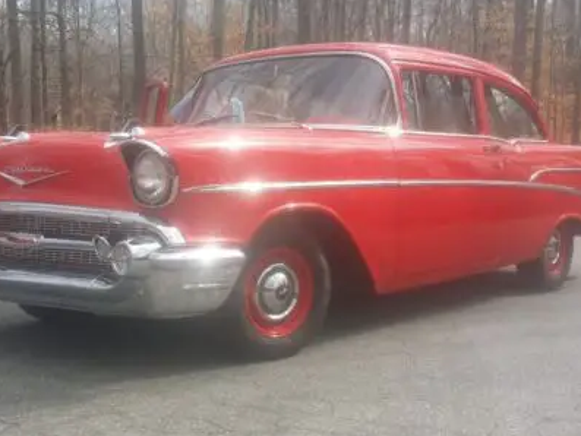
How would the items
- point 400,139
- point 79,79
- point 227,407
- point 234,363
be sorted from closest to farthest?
point 227,407, point 234,363, point 400,139, point 79,79

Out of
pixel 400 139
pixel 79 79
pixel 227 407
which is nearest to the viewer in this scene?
pixel 227 407

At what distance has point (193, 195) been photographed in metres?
4.21

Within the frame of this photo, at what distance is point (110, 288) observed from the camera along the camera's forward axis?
13.6ft

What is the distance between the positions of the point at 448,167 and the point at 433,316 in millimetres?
1029

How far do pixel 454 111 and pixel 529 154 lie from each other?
89 cm

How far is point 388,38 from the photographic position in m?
27.3

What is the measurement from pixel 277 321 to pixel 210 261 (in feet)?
2.47

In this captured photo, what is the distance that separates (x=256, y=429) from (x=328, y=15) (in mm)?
23223

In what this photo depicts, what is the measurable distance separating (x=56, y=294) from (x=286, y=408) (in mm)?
1259

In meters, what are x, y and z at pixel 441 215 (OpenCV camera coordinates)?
(0.95, -0.01, 5.73)

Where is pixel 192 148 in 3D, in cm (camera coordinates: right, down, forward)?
(-46, -32, 423)

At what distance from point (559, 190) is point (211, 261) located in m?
3.86

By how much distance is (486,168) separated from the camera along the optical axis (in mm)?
6234

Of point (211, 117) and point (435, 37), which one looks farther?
point (435, 37)

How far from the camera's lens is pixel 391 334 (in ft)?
18.2

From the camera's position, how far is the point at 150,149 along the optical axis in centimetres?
413

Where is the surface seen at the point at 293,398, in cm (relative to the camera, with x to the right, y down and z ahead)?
(1, 82, 408)

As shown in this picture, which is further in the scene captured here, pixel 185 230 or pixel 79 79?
pixel 79 79

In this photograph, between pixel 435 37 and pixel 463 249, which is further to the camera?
pixel 435 37

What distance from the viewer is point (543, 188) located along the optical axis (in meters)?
6.92

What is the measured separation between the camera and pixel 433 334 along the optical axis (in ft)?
18.2

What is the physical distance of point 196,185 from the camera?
421cm
